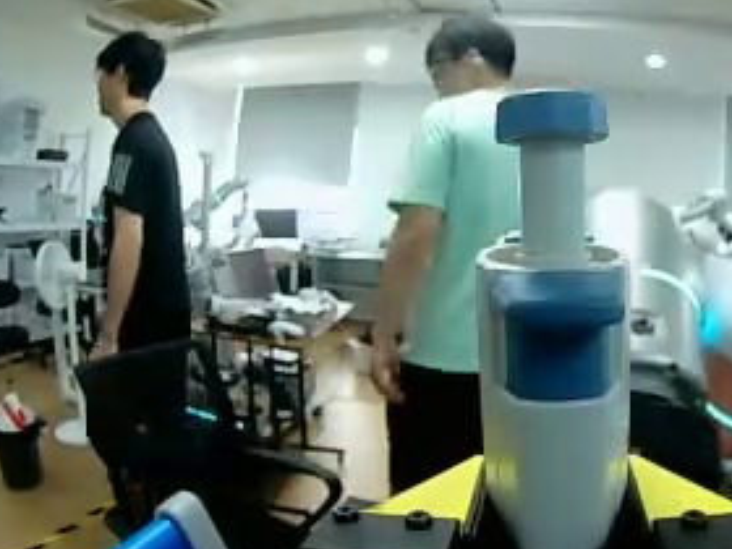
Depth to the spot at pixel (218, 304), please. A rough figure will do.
200 centimeters or so.

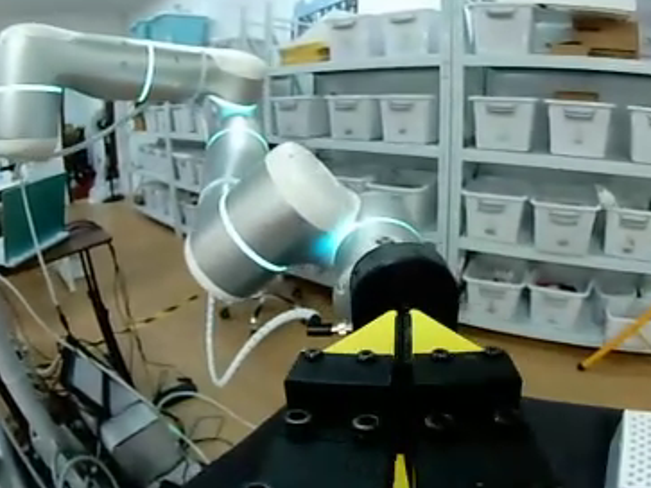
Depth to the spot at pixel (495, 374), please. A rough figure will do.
8 centimeters or so.

